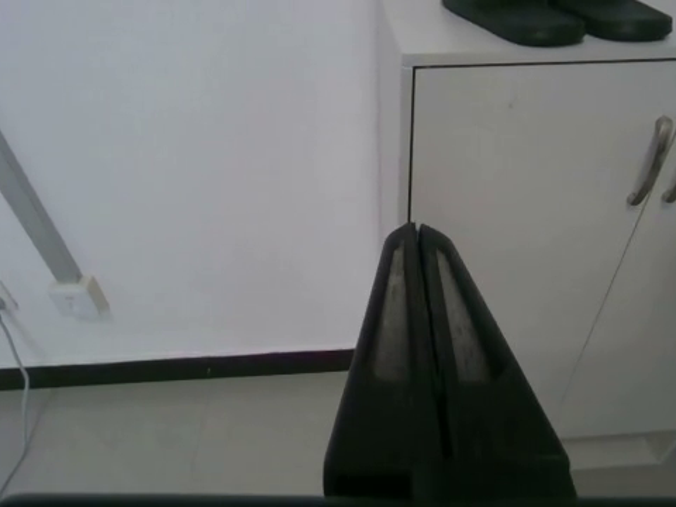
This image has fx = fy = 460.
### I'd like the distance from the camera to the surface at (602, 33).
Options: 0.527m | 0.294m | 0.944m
0.294m

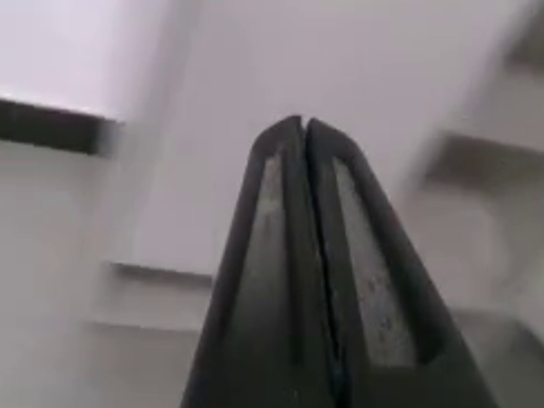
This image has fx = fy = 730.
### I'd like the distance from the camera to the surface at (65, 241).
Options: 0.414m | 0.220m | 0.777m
0.777m

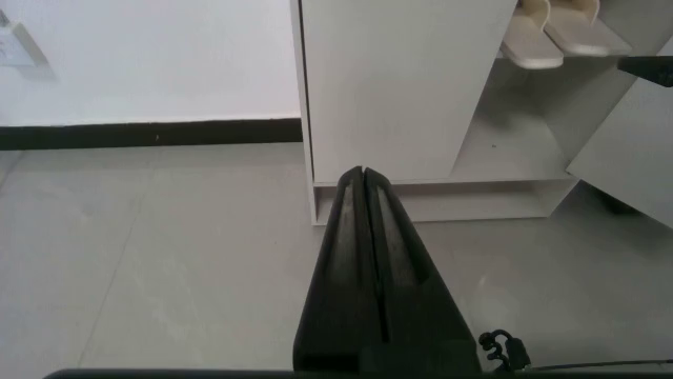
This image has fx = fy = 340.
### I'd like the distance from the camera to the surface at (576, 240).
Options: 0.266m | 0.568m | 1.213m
0.568m

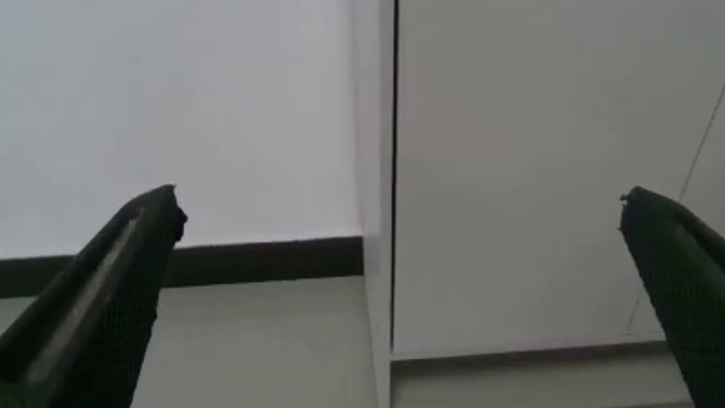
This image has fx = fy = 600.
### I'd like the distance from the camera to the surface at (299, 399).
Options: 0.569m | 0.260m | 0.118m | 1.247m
0.569m

